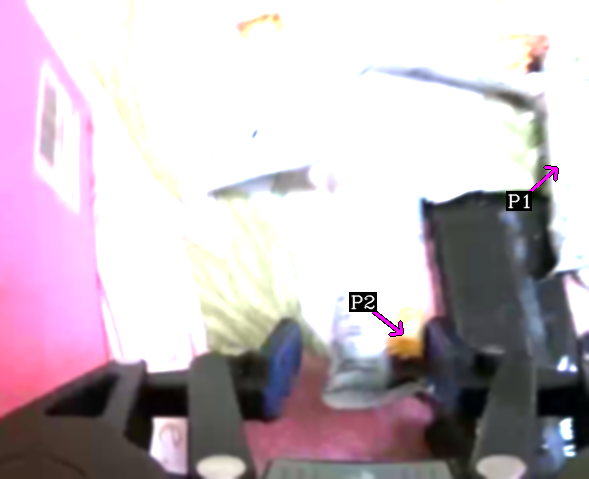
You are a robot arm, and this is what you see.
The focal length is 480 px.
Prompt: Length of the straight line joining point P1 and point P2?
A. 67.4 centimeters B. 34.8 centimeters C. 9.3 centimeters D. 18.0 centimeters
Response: C.

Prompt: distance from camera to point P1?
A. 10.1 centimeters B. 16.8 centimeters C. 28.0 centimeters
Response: B.

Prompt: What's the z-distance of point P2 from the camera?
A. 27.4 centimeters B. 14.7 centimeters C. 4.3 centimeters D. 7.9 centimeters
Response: B.

